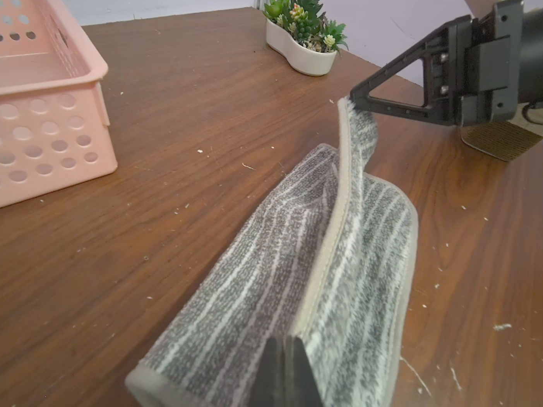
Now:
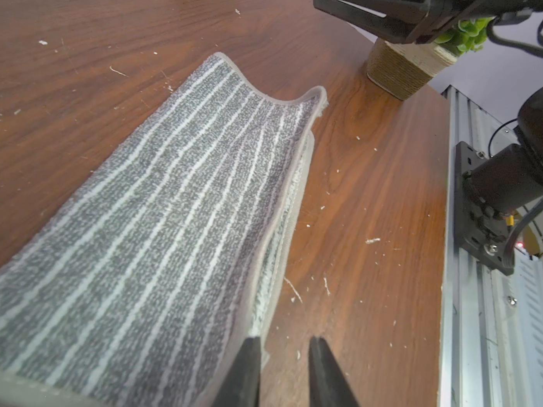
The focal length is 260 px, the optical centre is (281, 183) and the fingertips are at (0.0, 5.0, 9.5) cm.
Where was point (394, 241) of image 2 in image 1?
[531, 328]
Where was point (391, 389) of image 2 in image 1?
out of view
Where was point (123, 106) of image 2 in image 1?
[253, 194]
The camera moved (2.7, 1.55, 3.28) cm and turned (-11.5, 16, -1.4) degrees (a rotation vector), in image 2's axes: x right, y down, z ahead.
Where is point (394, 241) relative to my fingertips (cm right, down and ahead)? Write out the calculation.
In image 1: (531, 328)
Lens distortion: small, but non-square pixels can throw off triangulation
Depth ~ 24.2 cm
Right of the camera ~ 10.6 cm
Down from the camera ~ 5.0 cm
From the fingertips = (right, down, depth) - fingertips = (10.6, 5.0, 24.2) - (0.0, 5.0, 9.5) = (10.6, 0.0, 14.7) cm
Between the fingers? no
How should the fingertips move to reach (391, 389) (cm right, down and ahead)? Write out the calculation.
In image 1: out of view, so can't triangulate
Depth ~ 17.2 cm
Right of the camera ~ 7.3 cm
Down from the camera ~ 12.7 cm
From the fingertips = (right, down, depth) - fingertips = (7.3, 12.7, 17.2) - (0.0, 5.0, 9.5) = (7.3, 7.7, 7.7) cm
Between the fingers? no
